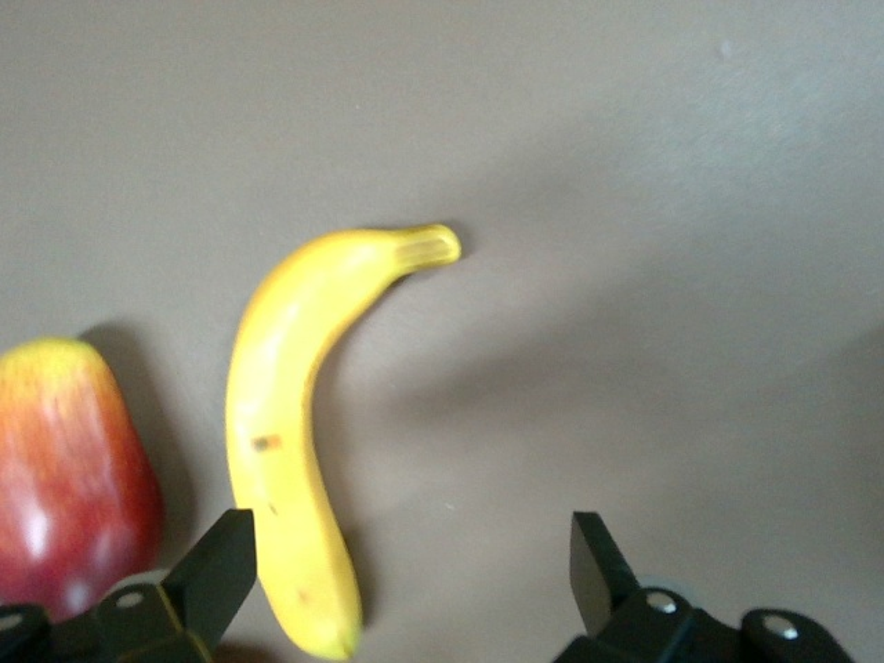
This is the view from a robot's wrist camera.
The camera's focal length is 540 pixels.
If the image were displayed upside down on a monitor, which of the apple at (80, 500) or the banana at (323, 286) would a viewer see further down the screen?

the banana

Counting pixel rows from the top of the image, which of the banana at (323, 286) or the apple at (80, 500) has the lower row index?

the banana

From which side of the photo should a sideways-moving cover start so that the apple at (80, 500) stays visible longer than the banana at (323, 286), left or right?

right

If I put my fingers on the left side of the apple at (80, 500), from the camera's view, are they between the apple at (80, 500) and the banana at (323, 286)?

no

